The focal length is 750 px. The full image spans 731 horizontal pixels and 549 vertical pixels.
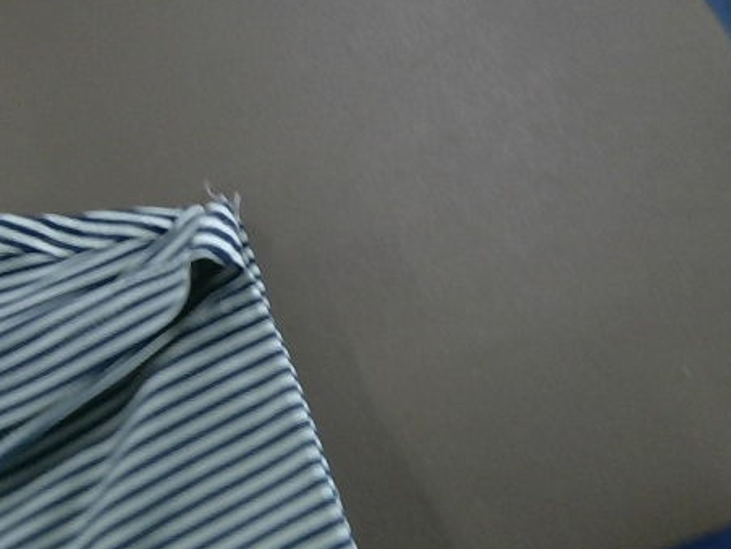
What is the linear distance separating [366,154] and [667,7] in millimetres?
120

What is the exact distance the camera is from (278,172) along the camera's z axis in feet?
0.901

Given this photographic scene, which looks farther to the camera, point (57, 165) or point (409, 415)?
point (57, 165)

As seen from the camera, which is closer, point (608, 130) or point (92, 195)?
point (608, 130)

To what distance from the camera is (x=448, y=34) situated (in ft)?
0.919

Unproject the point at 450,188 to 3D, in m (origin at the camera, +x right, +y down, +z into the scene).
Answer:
(0.030, -0.030, 0.261)

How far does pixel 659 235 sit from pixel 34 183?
231mm

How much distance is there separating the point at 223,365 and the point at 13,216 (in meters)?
0.107

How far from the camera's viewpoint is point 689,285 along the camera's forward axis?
238mm

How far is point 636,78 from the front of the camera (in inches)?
10.31

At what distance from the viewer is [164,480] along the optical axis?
0.234m

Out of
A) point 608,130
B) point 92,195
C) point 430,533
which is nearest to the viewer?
point 430,533

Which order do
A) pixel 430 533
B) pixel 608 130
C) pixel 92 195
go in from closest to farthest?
pixel 430 533, pixel 608 130, pixel 92 195

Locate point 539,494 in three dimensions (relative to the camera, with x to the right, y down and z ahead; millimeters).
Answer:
(52, 66, 226)

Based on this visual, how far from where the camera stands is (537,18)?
0.276 meters

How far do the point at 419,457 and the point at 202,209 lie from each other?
0.370 ft

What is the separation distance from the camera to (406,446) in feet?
0.778

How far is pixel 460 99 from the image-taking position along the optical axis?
271mm

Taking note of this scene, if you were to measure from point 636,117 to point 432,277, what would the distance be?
8.9cm

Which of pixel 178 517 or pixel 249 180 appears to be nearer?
pixel 178 517

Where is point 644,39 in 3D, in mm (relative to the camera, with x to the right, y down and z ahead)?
(99, -83, 266)

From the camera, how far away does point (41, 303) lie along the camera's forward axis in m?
0.265

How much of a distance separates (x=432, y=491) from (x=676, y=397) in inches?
3.11
